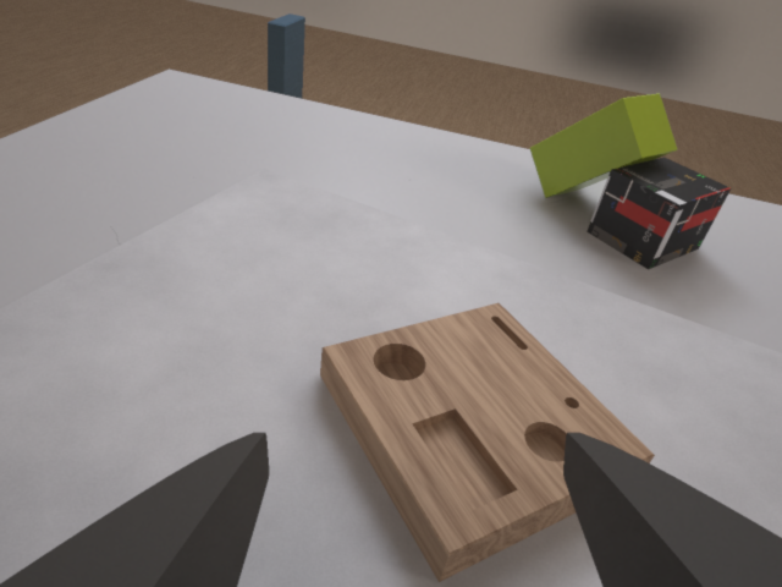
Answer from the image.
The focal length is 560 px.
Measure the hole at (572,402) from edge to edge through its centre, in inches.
0.2 in

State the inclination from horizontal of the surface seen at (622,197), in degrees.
90°

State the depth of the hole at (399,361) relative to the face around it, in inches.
0.5 in

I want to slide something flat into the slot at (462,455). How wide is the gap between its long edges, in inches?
0.8 in

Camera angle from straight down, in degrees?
54°

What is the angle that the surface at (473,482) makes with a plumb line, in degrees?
90°

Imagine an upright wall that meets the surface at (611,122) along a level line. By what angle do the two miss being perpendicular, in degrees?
90°

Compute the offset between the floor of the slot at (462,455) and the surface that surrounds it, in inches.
0.2 in

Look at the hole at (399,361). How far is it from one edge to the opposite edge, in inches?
0.9 in

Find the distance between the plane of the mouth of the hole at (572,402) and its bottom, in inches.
0.2 in

